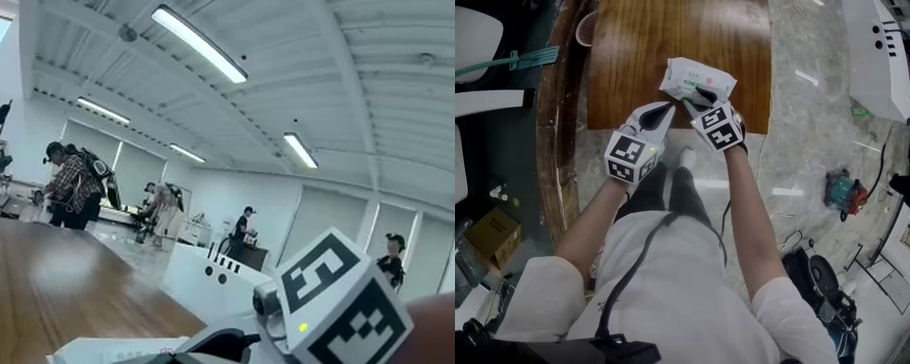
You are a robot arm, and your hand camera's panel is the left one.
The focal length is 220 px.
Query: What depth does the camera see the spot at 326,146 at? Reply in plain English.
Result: Measured from the camera, the spot at 326,146 is 13.1ft away.
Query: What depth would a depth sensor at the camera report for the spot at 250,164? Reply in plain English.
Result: Seen from the camera, the spot at 250,164 lies at a depth of 18.4ft.
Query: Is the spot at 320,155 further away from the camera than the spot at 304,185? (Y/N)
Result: N
